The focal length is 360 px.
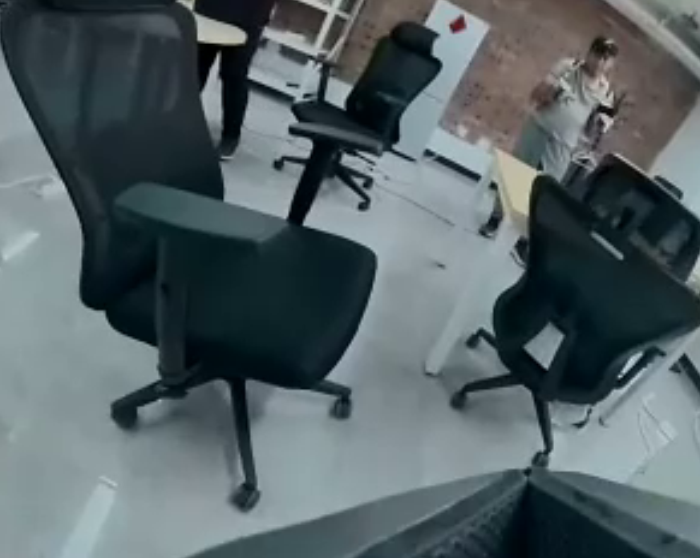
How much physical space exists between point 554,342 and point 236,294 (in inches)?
32.25

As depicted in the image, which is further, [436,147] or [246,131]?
[436,147]

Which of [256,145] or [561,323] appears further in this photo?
[256,145]

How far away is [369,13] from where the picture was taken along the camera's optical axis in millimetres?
3594

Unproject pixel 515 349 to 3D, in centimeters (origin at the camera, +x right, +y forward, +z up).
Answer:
(50.3, 104.2, -22.7)

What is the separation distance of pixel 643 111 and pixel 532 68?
57.84 inches

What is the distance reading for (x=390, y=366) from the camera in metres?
1.392

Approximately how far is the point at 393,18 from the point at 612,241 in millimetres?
4014

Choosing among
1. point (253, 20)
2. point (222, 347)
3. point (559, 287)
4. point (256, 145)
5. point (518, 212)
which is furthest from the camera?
point (256, 145)

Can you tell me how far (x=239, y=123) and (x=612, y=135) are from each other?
3.878 m

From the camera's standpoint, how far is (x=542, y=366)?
976 millimetres

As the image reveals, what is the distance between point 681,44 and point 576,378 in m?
4.118

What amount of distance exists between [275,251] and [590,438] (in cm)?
145.6

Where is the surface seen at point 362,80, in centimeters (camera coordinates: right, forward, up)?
(0.1, 233.8, 129.5)

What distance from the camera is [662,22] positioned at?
239.9 cm

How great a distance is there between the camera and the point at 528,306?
3.326 ft

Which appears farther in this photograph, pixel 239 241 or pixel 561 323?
pixel 561 323

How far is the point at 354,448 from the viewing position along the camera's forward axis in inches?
42.58

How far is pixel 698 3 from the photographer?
6.183 feet

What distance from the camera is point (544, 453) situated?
109.5cm

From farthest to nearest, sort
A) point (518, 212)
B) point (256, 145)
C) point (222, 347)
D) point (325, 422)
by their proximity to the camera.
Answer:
point (256, 145) → point (325, 422) → point (518, 212) → point (222, 347)

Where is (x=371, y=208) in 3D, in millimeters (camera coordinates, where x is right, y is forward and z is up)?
(130, 2488, 473)

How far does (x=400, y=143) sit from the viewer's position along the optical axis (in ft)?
11.924
